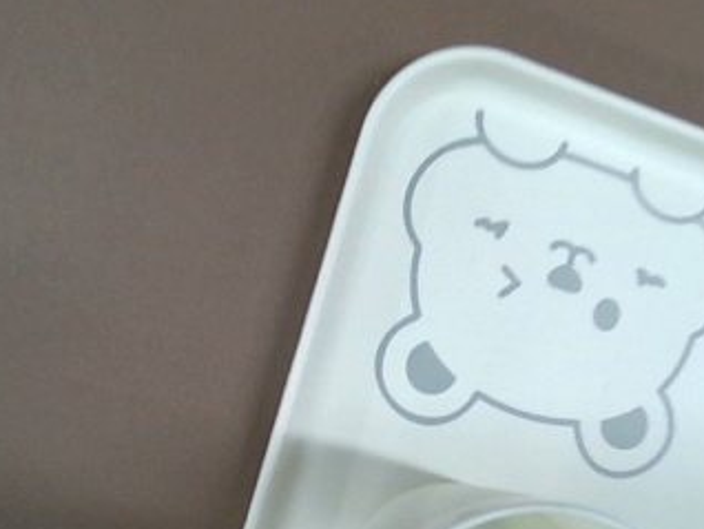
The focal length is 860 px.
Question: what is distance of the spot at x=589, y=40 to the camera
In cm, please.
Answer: Approx. 25.7 centimeters.

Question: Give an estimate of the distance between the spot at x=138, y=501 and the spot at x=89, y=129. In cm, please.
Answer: Approx. 10.0 centimeters.

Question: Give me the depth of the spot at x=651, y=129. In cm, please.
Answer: Approx. 24.9 centimeters.

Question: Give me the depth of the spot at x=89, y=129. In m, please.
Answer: Approx. 0.239 meters.

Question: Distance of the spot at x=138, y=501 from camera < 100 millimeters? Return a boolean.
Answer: False

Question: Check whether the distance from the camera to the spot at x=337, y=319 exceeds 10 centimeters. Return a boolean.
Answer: True

